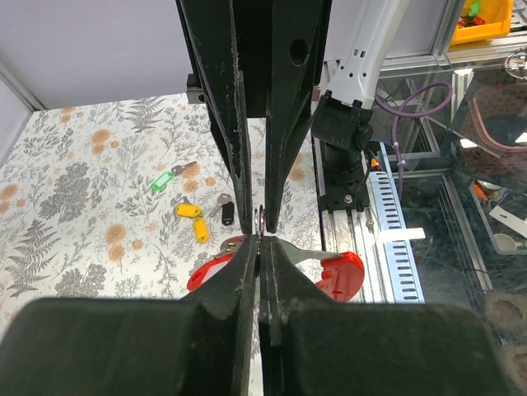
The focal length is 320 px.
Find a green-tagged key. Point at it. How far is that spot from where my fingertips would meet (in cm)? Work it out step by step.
Where the fingertips would meet: at (257, 242), depth ≈ 14.9 cm
Green-tagged key: at (167, 176), depth ≈ 63.5 cm
Forward = object depth − fingertip depth = 63.5 − 14.9 = 48.6 cm
Right of the fingertips ≈ -19.1 cm
Down from the fingertips ≈ -6.9 cm
Straight-line distance = √(forward² + right² + down²) = √(48.6² + (-19.1)² + (-6.9)²) = 52.7 cm
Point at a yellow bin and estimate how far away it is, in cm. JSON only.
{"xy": [478, 33], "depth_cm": 70.0}
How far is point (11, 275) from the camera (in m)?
0.562
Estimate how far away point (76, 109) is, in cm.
80.4
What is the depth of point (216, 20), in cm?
12.3
